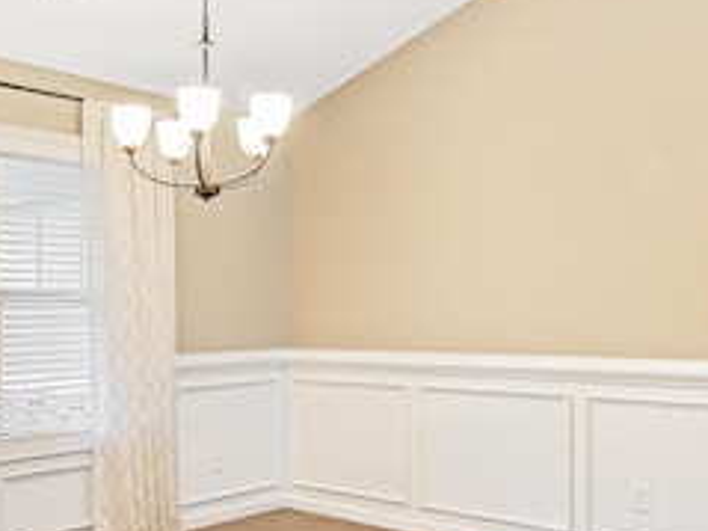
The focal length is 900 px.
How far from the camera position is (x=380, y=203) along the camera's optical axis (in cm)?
530

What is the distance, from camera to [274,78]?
5243 millimetres

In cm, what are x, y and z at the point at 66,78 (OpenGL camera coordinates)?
(-146, 94, -443)

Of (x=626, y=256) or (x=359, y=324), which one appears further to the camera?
(x=359, y=324)

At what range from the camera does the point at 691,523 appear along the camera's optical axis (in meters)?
4.18

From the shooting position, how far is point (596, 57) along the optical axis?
456 cm

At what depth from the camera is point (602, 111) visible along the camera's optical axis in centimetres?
453

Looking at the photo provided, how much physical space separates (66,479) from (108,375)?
21.8 inches

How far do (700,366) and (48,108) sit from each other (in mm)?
3223

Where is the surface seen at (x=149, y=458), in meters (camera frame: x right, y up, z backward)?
(-1.07, -1.00, -4.53)

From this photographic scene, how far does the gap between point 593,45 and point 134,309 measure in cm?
258

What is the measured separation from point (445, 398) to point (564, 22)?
200 cm

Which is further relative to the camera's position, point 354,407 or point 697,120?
point 354,407

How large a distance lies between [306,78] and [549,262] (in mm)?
1774

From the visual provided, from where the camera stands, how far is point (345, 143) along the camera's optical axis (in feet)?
17.9

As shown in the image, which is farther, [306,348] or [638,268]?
[306,348]

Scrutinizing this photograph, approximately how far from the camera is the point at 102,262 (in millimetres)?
4383

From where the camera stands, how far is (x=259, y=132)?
3.05 m

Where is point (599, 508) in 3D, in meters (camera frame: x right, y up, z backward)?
(1.13, -1.15, -4.42)

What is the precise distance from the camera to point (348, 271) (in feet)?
17.8

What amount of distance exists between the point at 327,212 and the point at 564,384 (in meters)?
1.79
